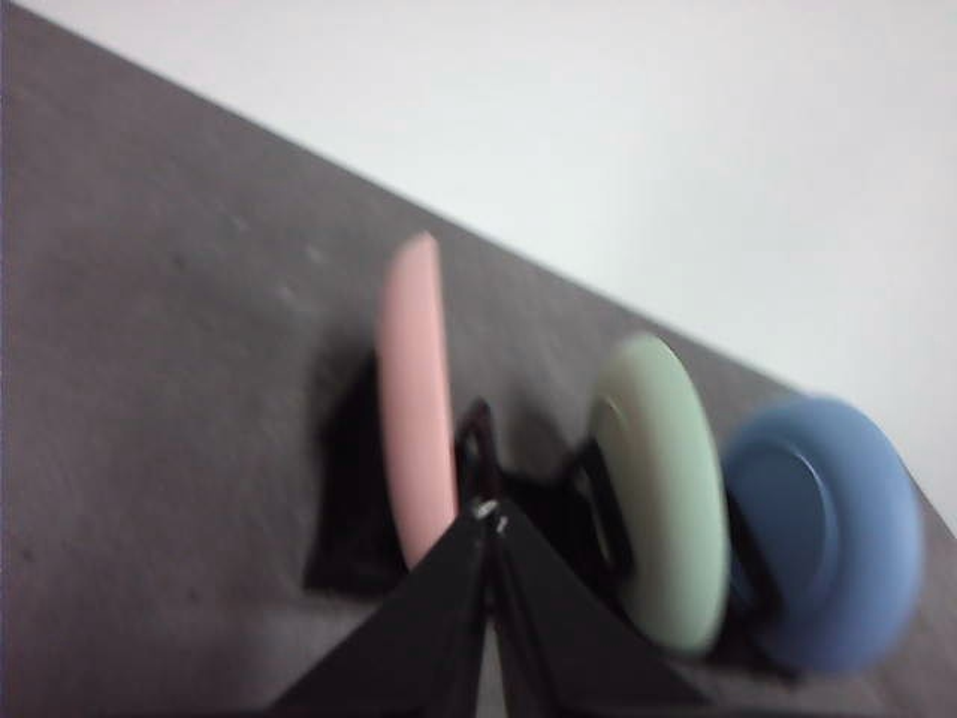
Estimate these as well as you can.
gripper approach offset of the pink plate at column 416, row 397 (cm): 15.0
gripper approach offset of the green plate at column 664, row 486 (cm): 20.0
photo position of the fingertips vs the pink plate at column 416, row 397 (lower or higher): lower
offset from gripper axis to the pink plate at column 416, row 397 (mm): left: 31, then down: 41
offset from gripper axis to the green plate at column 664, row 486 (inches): right: 3.5, then down: 4.4
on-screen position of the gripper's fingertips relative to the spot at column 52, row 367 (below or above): below
